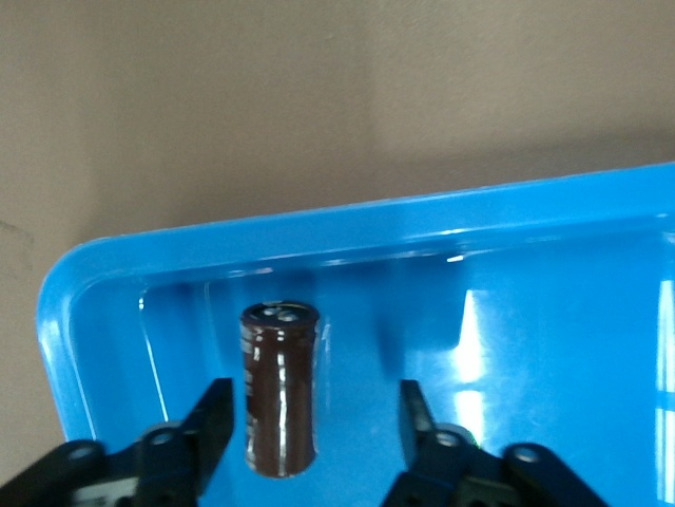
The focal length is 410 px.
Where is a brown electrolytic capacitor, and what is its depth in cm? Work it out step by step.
Location: (280, 386)
Edges: (280, 301), (280, 477)
Span in pixels = 477 − 301 = 176 px
Real span ≈ 6.7 cm
Distance from the camera = focal length × real span / span in pixels = 410 × 6.7 / 176 = 15.6 cm
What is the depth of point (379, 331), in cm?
16.5
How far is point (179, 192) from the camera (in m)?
0.17
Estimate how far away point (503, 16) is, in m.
0.14
